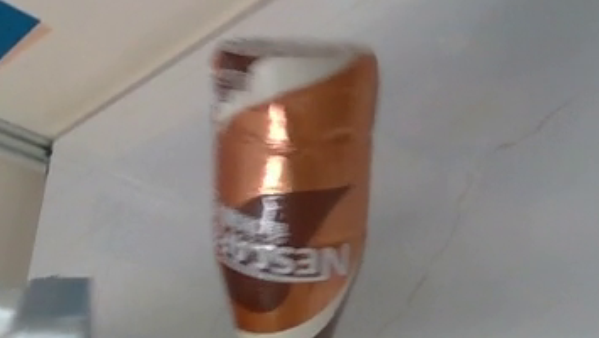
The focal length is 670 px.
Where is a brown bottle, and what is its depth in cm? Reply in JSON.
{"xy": [296, 102], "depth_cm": 20.7}
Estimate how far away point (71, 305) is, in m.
0.233
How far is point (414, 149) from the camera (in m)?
0.450
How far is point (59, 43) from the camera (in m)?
0.771
